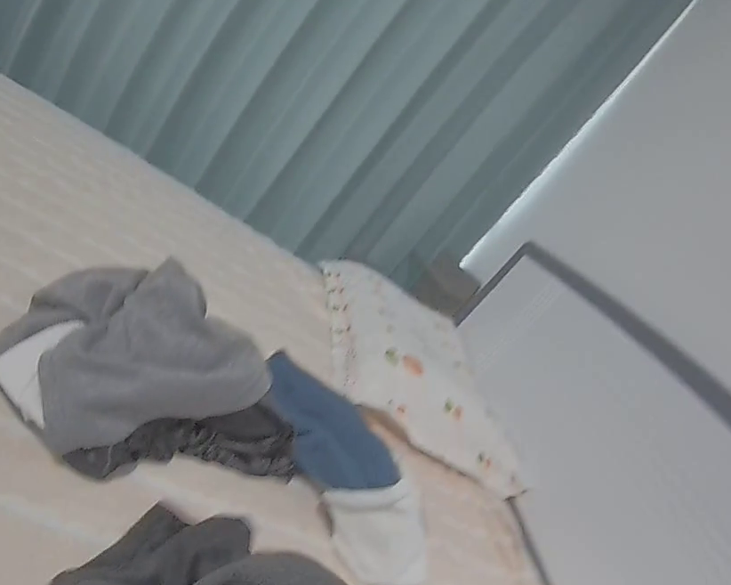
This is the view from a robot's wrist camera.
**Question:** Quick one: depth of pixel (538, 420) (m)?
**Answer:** 0.92 m

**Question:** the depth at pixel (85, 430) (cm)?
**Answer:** 31 cm

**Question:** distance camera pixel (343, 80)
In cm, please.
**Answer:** 144 cm

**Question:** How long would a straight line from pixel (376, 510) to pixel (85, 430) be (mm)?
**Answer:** 290 mm

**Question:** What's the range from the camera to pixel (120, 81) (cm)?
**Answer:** 134 cm

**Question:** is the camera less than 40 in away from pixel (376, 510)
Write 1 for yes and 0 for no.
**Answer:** 1

